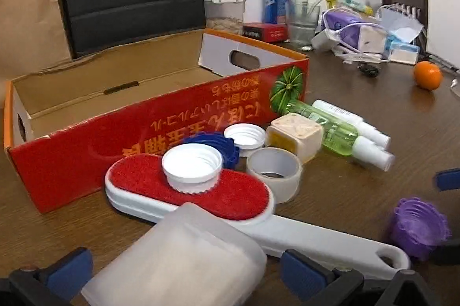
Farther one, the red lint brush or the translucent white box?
red lint brush
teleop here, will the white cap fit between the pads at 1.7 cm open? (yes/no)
no
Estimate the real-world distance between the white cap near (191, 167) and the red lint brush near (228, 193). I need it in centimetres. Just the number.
3.0
